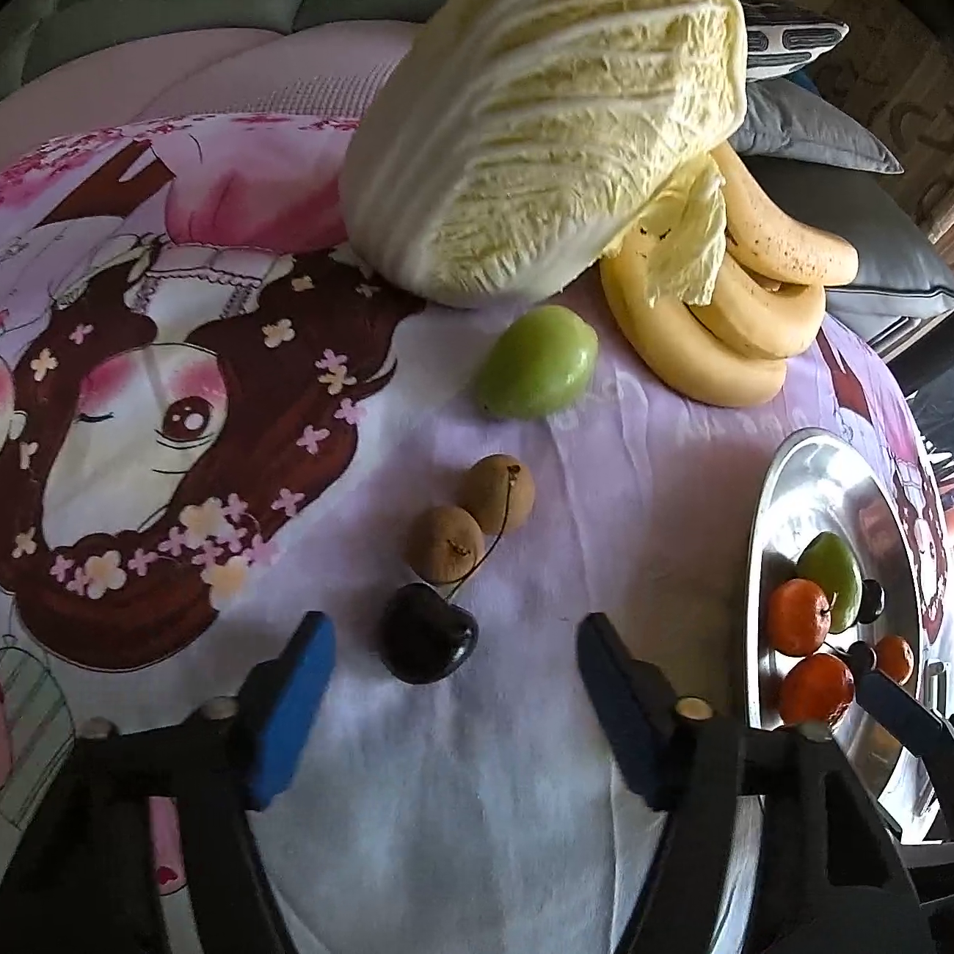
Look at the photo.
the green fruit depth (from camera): 15.3 centimetres
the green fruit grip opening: 3.8 centimetres
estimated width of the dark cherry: 2.8 centimetres
